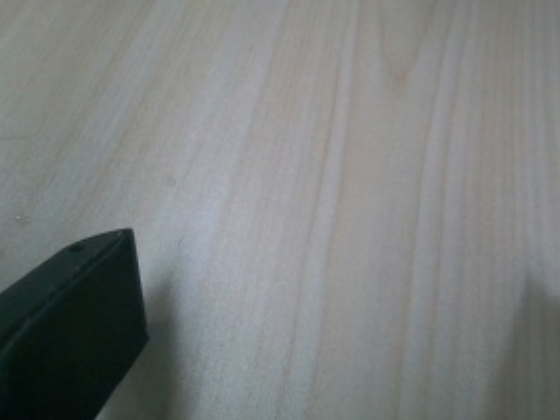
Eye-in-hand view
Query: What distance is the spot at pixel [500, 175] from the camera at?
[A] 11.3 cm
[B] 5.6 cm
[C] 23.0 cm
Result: A
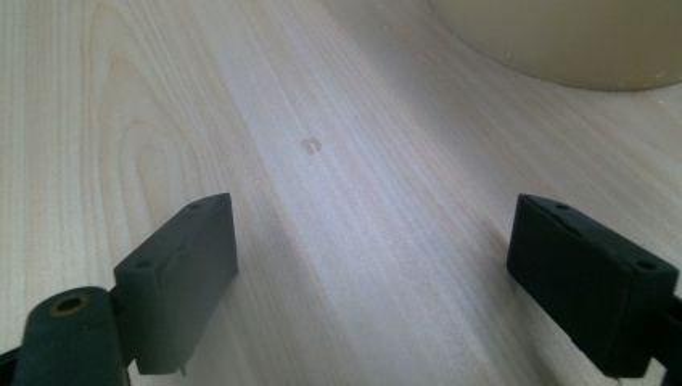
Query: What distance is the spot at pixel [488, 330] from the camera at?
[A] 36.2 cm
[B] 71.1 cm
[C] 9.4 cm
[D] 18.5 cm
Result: C
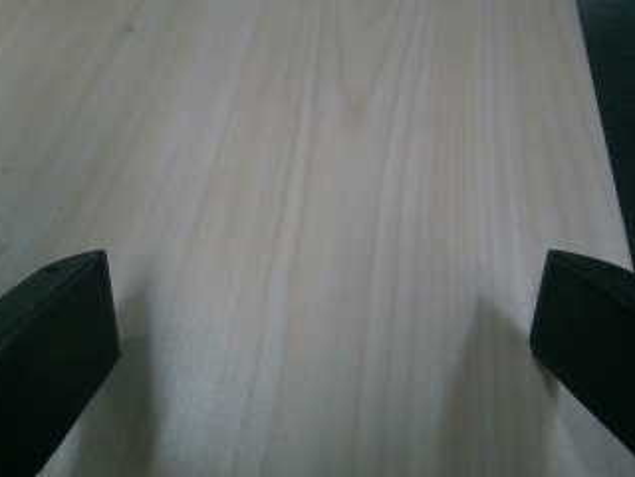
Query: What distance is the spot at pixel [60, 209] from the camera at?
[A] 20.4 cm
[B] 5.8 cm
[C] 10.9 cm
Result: C
